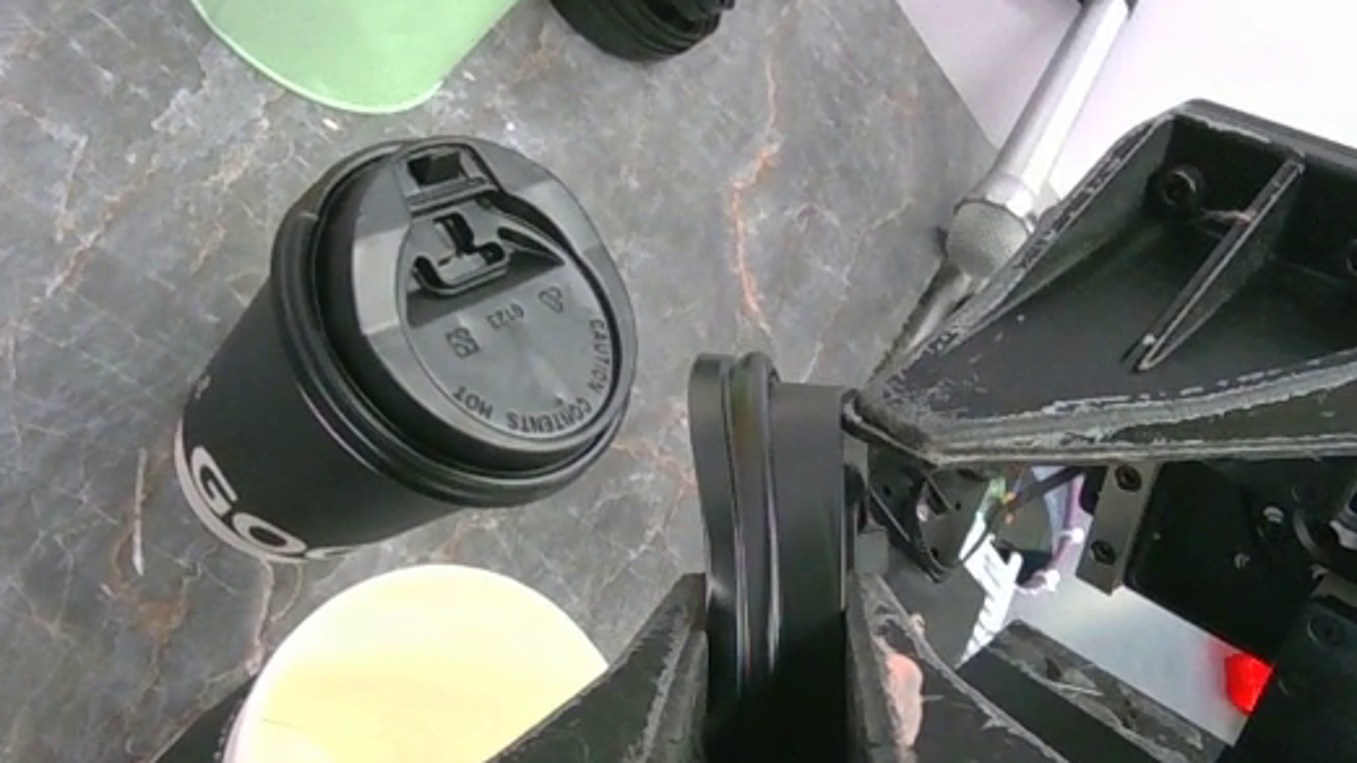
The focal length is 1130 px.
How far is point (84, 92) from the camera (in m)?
0.327
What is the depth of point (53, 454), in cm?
28.8
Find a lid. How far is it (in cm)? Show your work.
Pixel: (477, 316)
Opposite edges: (391, 156), (561, 464)
Span in pixels = √((561 - 391)² + (464 - 156)²) = 352 px
Physical span ≈ 7.7 cm
Distance from the camera = focal length · physical span / span in pixels = 1130 · 7.7 / 352 = 24.7 cm
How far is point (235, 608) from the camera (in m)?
0.308
